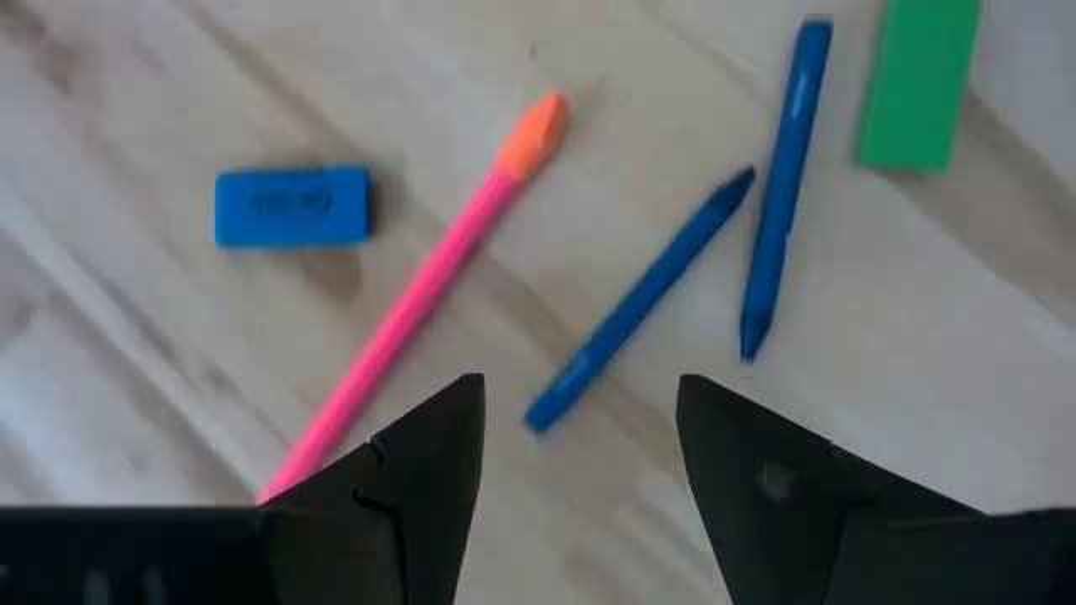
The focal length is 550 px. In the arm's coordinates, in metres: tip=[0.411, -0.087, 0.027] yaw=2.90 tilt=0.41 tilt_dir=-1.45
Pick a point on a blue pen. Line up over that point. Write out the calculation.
Blue pen: pixel (550, 405)
Going straight down, the gripper lands at: (602, 382)
Gap right in the image ~ -0.014 m
Gap up in the image ~ -0.007 m
Image right, in the arm's axes = (cos(yaw), sin(yaw)) = (cos(2.90), sin(2.90)) = (-0.971, 0.239)
Image up, in the arm's axes = (-sin(yaw), cos(yaw)) = (-0.239, -0.971)
Move = gap right * image right + gap up * image up = -0.014 * (-0.971, 0.239) + (-0.007) * (-0.239, -0.971) = (0.015, 0.003) m
New position = tip + move = (0.411, -0.087) + (0.015, 0.003) = (0.426, -0.084) m
Length of the move = sqrt(0.015**2 + 0.003**2) = 0.015 m
Lined up to begin with (within 0.02 m)? 0.015 < 0.02, so yes
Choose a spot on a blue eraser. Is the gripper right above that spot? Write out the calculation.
Blue eraser: pixel (286, 209)
Going straight down, the gripper lands at: (602, 382)
Gap right in the image ~ -0.090 m
Gap up in the image ~ 0.049 m
Image right, in the arm's axes = (cos(yaw), sin(yaw)) = (cos(2.90), sin(2.90)) = (-0.971, 0.239)
Image up, in the arm's axes = (-sin(yaw), cos(yaw)) = (-0.239, -0.971)
Move = gap right * image right + gap up * image up = -0.090 * (-0.971, 0.239) + 0.049 * (-0.239, -0.971) = (0.076, -0.069) m
New position = tip + move = (0.411, -0.087) + (0.076, -0.069) = (0.487, -0.156) m
Length of the move = sqrt(0.076**2 + (-0.069)**2) = 0.103 m
Lined up (within 0.02 m)? 0.103 >= 0.02, so no
